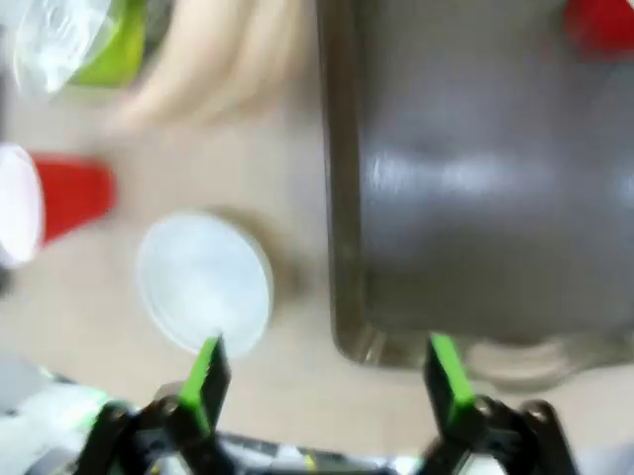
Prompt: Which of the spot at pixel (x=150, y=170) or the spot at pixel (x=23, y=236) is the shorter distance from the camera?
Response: The spot at pixel (x=23, y=236)

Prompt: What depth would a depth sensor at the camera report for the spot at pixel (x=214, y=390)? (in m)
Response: 0.114 meters

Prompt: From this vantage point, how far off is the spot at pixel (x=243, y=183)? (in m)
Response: 0.278 meters

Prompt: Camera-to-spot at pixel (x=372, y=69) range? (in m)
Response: 0.229 meters

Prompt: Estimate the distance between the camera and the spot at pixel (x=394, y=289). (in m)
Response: 0.263 meters

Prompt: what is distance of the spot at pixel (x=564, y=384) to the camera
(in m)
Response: 0.248 meters

